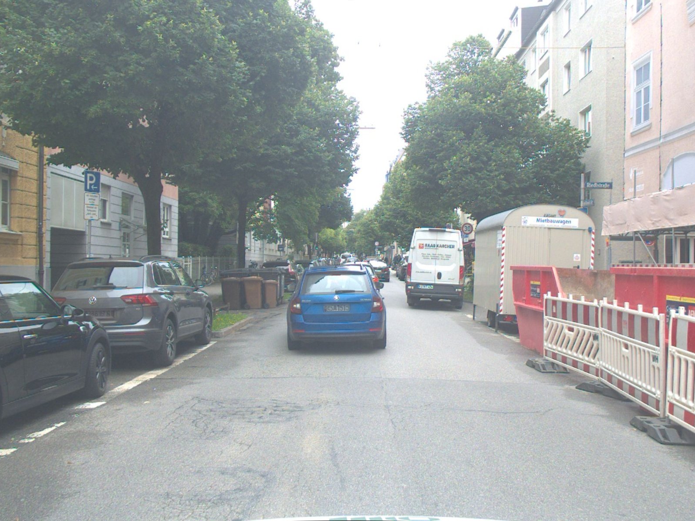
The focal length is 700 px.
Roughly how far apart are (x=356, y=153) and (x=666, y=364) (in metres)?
22.8

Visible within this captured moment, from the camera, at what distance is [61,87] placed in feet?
41.5

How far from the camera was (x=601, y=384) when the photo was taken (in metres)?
8.70

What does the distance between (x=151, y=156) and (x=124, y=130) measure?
169 centimetres

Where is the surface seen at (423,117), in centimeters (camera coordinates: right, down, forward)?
(331, -598, 3071)

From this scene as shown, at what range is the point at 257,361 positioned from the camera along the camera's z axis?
1106cm

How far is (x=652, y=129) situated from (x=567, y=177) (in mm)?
8179

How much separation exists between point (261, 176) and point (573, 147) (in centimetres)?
1323

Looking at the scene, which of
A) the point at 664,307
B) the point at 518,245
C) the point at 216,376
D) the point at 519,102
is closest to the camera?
the point at 664,307

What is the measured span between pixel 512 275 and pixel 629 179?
9.11m

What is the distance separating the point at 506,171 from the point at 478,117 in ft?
8.19

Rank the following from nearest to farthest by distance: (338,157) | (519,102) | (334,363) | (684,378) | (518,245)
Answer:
(684,378)
(334,363)
(518,245)
(338,157)
(519,102)

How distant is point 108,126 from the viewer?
48.2ft

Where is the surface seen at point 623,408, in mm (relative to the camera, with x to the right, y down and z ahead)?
(3008, 1540, 7656)

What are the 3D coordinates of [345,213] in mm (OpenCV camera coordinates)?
(-231, -4338, 68063)

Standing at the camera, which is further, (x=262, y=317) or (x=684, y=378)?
(x=262, y=317)

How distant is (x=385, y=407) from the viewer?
7.42 m

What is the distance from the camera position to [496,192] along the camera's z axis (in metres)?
28.0

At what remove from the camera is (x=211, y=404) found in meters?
7.60

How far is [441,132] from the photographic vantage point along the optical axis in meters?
29.5

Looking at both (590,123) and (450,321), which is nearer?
(450,321)

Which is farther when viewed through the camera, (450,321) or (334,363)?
(450,321)

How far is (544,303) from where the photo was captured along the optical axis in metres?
12.3
